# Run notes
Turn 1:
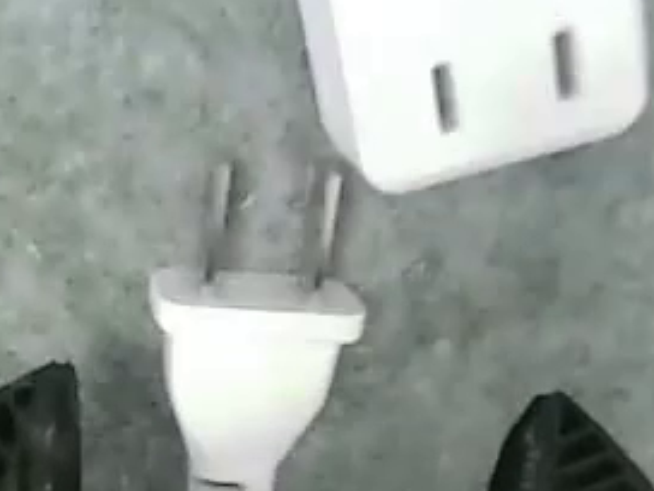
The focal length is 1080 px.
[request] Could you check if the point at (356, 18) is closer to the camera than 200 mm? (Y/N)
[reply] Y
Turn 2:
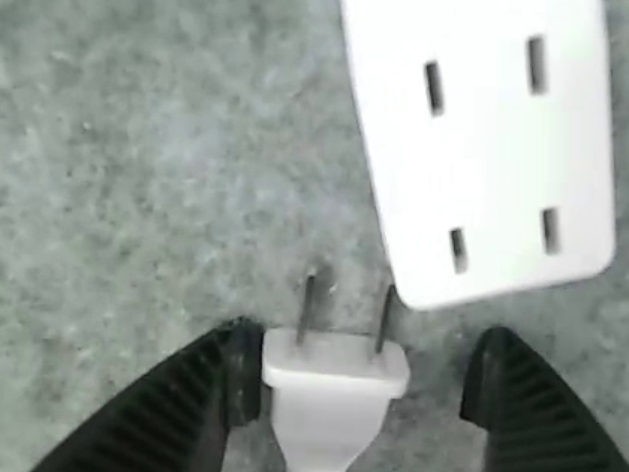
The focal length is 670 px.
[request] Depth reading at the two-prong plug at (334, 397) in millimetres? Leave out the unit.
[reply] 112
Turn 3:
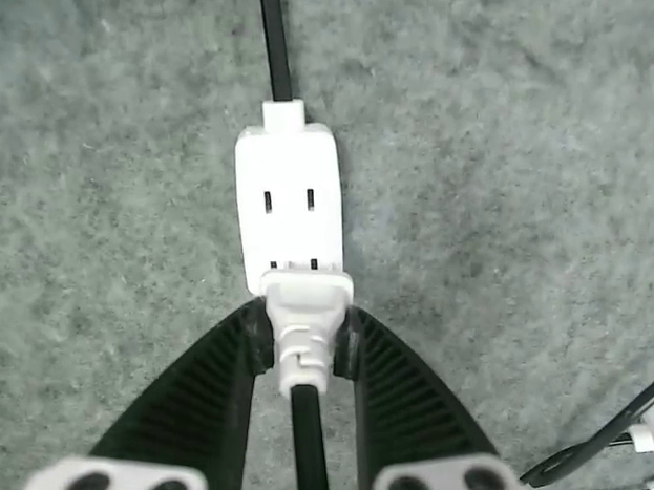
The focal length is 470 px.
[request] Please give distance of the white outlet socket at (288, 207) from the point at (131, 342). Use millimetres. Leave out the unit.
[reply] 84
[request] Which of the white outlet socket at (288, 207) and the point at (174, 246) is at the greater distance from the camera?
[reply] point at (174, 246)
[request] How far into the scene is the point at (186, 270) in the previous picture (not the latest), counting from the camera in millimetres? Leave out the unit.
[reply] 113
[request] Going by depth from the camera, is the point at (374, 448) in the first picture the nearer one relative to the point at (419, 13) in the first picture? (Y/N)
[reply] N
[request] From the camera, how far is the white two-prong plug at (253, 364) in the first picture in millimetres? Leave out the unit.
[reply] 129
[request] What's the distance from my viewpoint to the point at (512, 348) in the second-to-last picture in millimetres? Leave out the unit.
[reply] 112
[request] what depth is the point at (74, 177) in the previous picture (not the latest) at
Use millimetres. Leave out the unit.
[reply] 106
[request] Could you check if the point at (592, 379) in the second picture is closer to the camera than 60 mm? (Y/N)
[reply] N
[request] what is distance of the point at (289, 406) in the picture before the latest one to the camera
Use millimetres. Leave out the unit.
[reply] 113
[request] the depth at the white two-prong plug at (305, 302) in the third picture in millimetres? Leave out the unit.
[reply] 124
